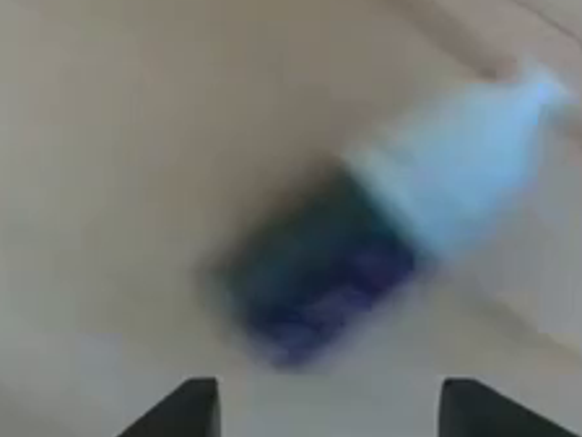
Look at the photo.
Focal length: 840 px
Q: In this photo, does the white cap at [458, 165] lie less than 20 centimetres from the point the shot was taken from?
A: Yes.
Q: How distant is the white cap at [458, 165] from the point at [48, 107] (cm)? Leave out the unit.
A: 5.6
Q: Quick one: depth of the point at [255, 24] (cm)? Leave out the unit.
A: 11.2
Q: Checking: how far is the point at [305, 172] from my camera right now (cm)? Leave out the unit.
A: 11.6
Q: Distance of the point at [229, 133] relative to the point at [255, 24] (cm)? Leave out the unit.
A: 1.5
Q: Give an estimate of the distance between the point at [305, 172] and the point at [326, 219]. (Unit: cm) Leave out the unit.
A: 0.7
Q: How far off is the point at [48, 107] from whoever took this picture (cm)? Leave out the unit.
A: 11.3
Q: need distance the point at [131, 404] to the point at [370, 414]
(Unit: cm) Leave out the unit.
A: 3.5
